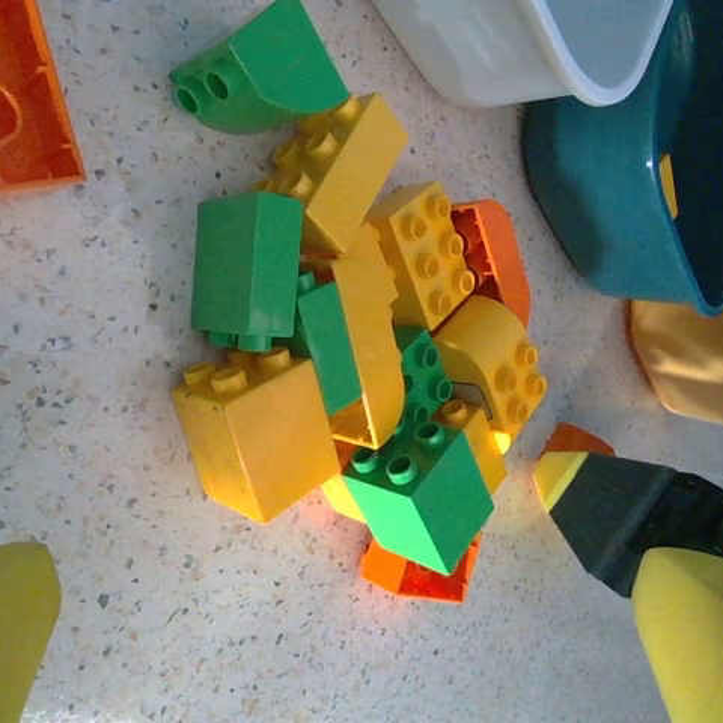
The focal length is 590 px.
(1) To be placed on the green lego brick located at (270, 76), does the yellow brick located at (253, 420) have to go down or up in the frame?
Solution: up
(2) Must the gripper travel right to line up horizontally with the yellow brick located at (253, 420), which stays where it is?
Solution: nope
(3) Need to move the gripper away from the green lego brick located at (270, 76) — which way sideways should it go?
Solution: right
